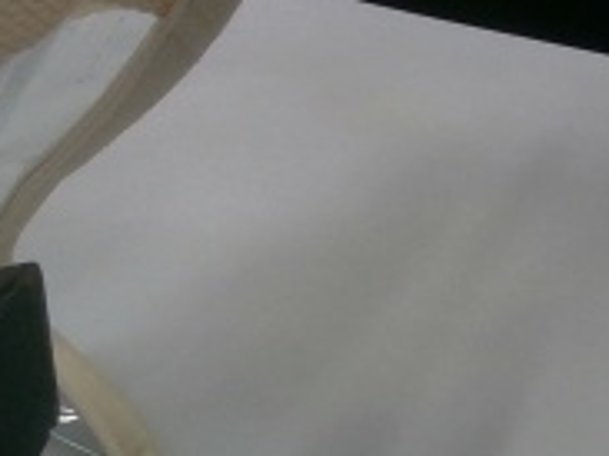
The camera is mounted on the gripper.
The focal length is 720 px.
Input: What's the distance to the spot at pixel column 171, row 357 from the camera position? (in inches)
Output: 8.6 in
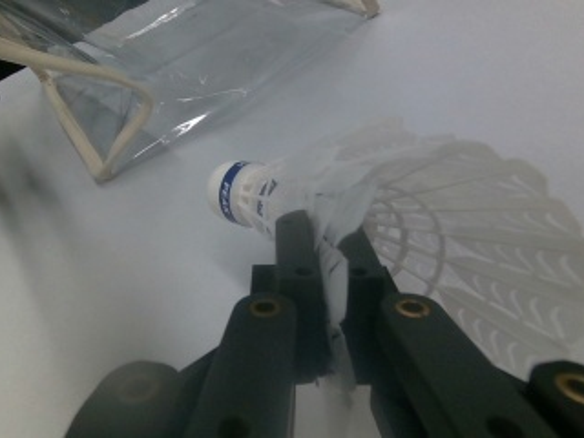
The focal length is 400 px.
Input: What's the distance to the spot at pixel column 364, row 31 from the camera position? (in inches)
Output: 11.8 in
